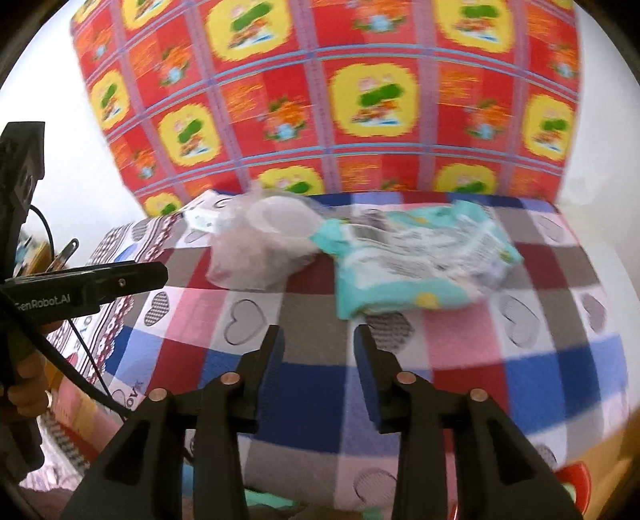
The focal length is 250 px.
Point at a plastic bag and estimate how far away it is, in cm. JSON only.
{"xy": [260, 248], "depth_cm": 24.0}
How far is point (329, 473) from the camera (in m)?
0.14
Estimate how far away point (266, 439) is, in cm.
16.5
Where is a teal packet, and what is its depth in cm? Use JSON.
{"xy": [416, 260], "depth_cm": 22.4}
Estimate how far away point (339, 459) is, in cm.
14.8
